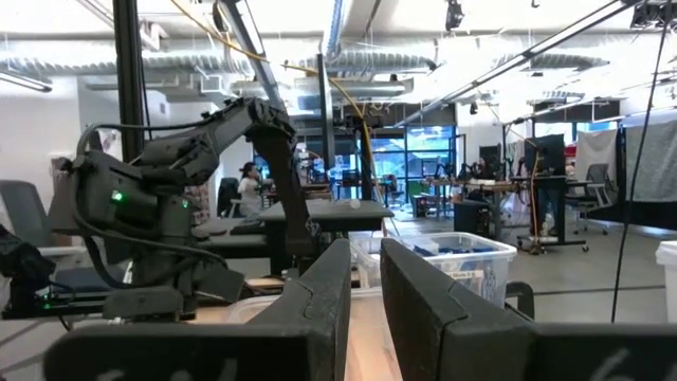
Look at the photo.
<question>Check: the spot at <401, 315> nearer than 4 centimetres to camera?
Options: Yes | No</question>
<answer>No</answer>
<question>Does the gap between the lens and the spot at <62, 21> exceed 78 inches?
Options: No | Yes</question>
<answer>Yes</answer>
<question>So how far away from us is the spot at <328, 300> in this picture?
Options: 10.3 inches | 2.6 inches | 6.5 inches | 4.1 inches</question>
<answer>2.6 inches</answer>
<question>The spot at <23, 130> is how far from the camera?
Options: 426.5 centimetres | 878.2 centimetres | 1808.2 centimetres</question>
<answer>426.5 centimetres</answer>
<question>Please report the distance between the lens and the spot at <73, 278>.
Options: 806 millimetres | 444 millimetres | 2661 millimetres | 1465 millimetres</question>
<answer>806 millimetres</answer>
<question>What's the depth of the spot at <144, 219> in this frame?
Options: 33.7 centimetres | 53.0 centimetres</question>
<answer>33.7 centimetres</answer>
